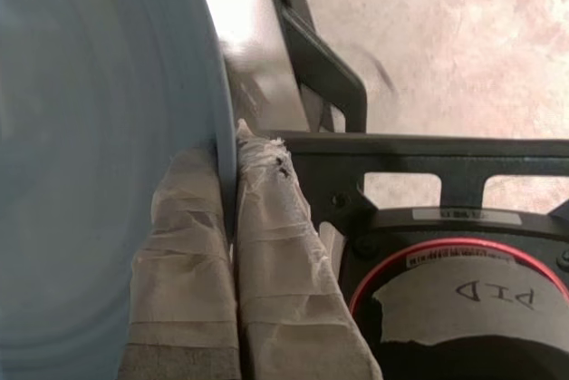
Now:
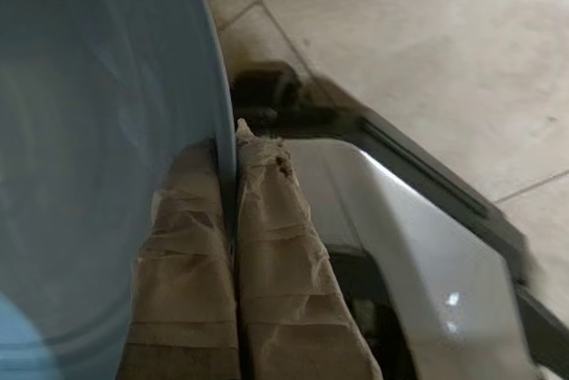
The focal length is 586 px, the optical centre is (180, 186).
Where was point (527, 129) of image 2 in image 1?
out of view
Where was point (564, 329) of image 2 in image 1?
[324, 49]
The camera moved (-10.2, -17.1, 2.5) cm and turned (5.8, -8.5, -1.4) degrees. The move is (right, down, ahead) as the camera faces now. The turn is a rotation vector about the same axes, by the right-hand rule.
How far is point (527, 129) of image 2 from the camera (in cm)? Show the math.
In image 1: out of view, so can't triangulate
Estimated depth ≈ 59.3 cm
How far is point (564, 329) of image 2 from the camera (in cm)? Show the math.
In image 1: (324, 49)
Lens distortion: small
Without the rotation = (324, 49) rotated by (-5.8, 8.5, 1.4) degrees = (420, 110)
Parallax in y = 110 − 329 = -219 px
Pixels from centre = 110 − 186 = -76 px
Depth = (focal length × move down − pixels from centre × move ahead) / parallax = (586 × (-17.1) − (-76) × 2.5) / (-219) = (-10020.6 − (-190)) / (-219) = -9830.6 / (-219) = 44.9 cm
